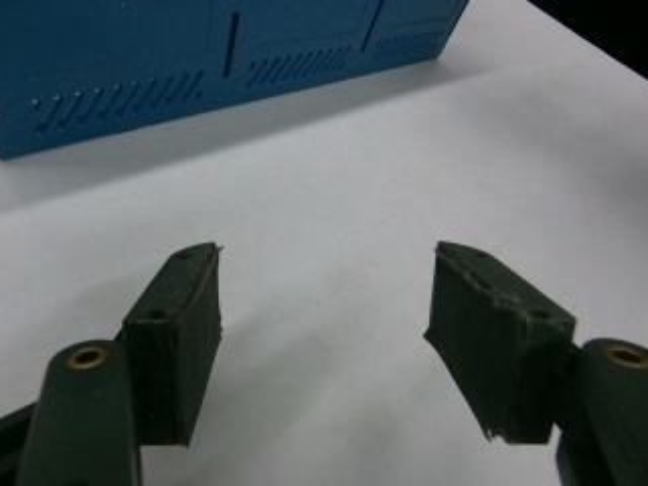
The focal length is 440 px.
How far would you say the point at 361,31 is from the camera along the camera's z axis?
21.1 cm

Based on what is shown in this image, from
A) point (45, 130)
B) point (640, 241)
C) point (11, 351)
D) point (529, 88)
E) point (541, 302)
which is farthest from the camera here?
point (529, 88)

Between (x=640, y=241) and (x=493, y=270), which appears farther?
(x=640, y=241)

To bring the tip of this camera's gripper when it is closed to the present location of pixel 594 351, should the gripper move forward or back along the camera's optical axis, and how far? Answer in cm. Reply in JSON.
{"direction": "back", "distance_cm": 4.7}

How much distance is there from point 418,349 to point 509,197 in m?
0.10

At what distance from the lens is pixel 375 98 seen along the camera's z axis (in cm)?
22.9

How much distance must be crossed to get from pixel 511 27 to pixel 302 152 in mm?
280

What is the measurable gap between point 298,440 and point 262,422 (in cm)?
1.0

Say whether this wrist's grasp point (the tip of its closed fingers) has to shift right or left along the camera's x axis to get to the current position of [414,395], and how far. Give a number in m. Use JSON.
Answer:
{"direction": "right", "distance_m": 0.025}

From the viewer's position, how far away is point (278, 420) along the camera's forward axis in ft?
0.37

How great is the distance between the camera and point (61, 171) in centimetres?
13.8

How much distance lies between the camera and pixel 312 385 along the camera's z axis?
0.12 m

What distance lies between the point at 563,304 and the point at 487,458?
0.08m

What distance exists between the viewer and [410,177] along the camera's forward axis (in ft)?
0.64

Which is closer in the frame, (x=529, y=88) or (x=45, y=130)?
(x=45, y=130)

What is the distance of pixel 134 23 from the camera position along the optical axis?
131 mm

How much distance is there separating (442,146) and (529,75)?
14.1cm

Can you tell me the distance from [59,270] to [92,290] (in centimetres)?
1.1

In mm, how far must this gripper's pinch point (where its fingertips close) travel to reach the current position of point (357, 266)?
41

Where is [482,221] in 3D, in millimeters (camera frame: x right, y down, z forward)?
(67, -9, 192)

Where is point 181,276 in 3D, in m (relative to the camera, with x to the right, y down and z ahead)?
(-0.026, 0.006, 0.078)

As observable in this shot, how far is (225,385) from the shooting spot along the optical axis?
0.372ft

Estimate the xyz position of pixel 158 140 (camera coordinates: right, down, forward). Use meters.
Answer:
(-0.062, -0.039, 0.161)

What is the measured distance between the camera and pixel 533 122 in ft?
0.88

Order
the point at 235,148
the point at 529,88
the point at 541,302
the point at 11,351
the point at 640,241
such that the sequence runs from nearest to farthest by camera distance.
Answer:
1. the point at 541,302
2. the point at 11,351
3. the point at 235,148
4. the point at 640,241
5. the point at 529,88

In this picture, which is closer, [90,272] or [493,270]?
[493,270]

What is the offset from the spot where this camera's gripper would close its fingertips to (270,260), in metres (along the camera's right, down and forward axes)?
(-0.019, -0.002, 0.029)
